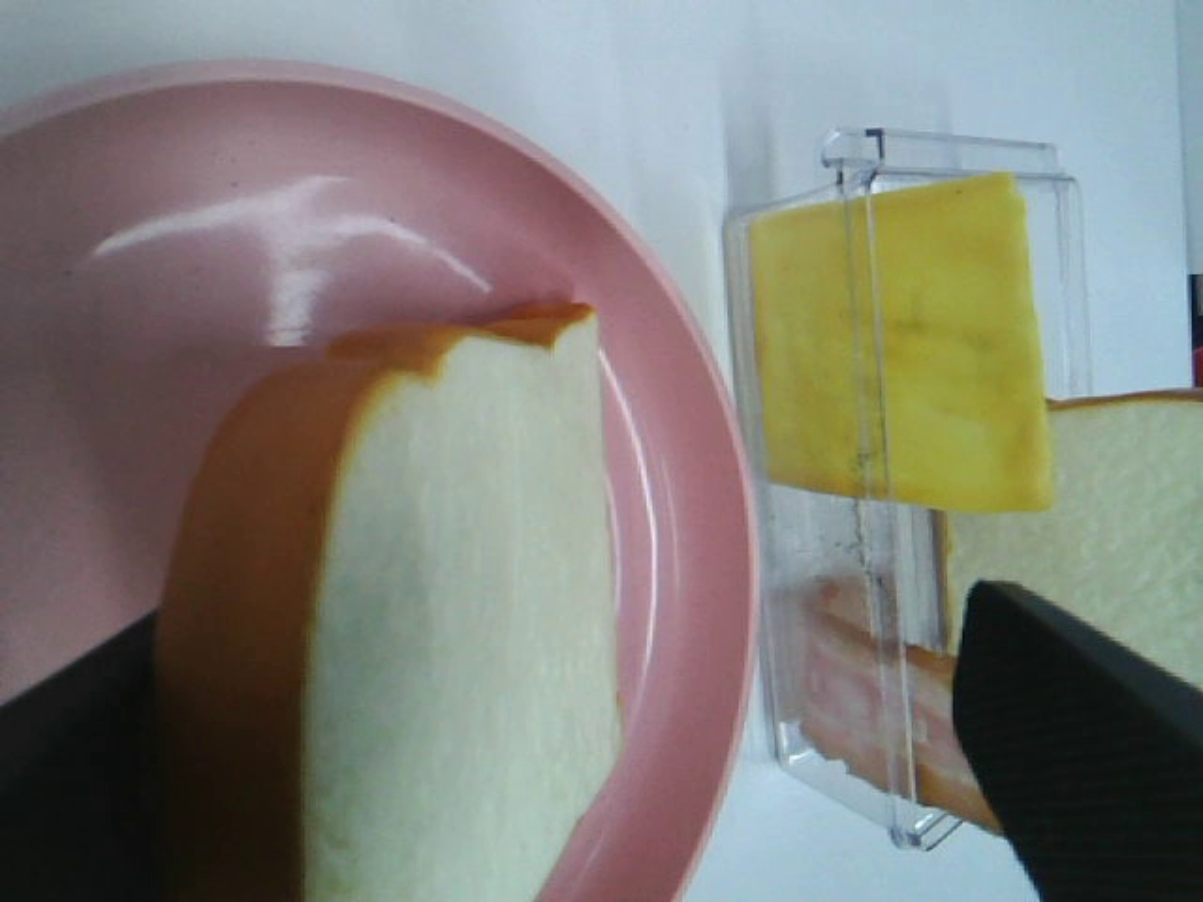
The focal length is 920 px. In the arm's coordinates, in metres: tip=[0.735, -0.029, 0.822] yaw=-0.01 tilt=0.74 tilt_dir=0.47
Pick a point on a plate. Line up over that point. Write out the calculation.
Plate: pixel (207, 217)
Going straight down, the gripper lands at: (319, 547)
Gap right in the picture: about -0.023 m
Gap up in the picture: about 0.062 m
Picture right, in the arm's axes = (cos(yaw), sin(yaw)) = (cos(-0.01), sin(-0.01)) = (1.000, -0.010)
Picture up, in the arm's axes = (-sin(yaw), cos(yaw)) = (0.010, 1.000)
Move = gap right * picture right + gap up * picture up = -0.023 * (1.000, -0.010) + 0.062 * (0.010, 1.000) = (-0.022, 0.062) m
New position = tip + move = (0.735, -0.029) + (-0.022, 0.062) = (0.713, 0.033) m
Length of the move = sqrt((-0.022)^2 + 0.062^2) = 0.066 m
Already lined up (within 0.02 m)? 0.066 >= 0.02, so no
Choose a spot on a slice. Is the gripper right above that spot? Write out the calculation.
Slice: pixel (1113, 555)
Going straight down, the gripper lands at: (319, 547)
Gap right in the picture: about 0.247 m
Gap up in the picture: about -0.021 m
Picture right, in the arm's axes = (cos(yaw), sin(yaw)) = (cos(-0.01), sin(-0.01)) = (1.000, -0.010)
Picture up, in the arm's axes = (-sin(yaw), cos(yaw)) = (0.010, 1.000)
Move = gap right * picture right + gap up * picture up = 0.247 * (1.000, -0.010) + (-0.021) * (0.010, 1.000) = (0.247, -0.023) m
New position = tip + move = (0.735, -0.029) + (0.247, -0.023) = (0.982, -0.052) m
Length of the move = sqrt(0.247^2 + (-0.023)^2) = 0.248 m
Lined up (within 0.02 m)? 0.248 >= 0.02, so no
